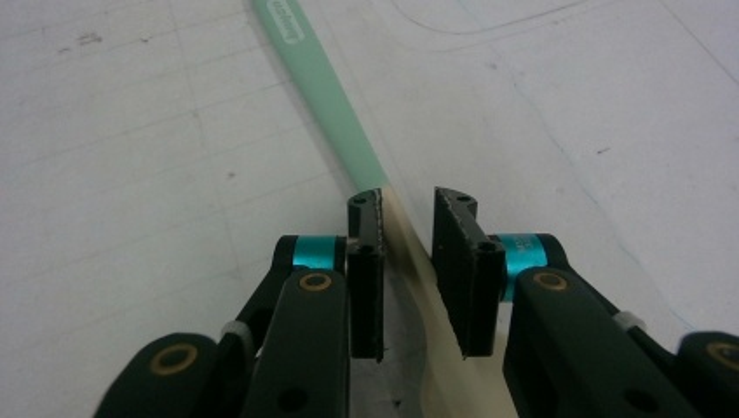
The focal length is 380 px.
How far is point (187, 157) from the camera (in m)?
0.124
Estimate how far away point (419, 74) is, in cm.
13.6
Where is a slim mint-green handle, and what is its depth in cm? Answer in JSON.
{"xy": [291, 33], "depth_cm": 14.3}
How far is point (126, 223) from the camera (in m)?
0.115
